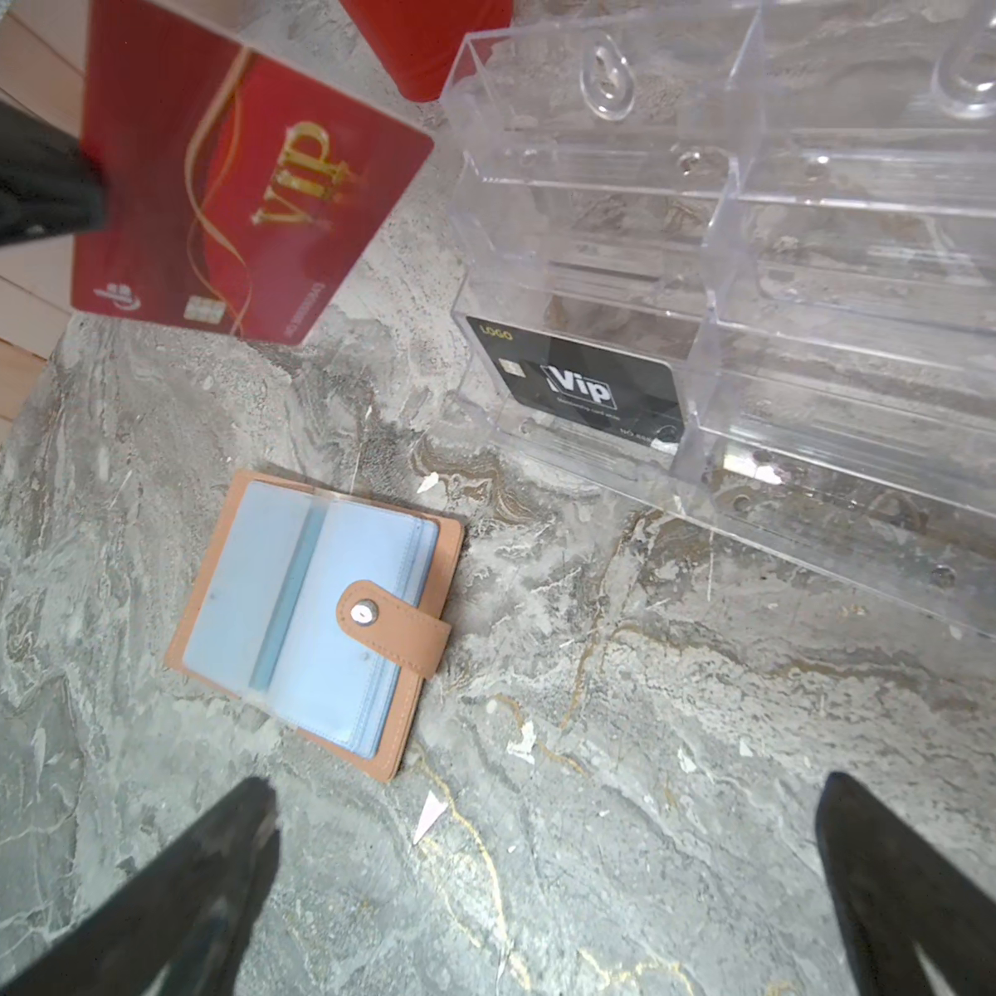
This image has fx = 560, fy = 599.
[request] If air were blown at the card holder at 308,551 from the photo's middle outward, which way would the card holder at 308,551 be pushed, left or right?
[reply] left
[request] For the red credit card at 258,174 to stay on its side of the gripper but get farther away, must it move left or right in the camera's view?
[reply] left
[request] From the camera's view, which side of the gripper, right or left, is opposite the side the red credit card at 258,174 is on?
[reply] right
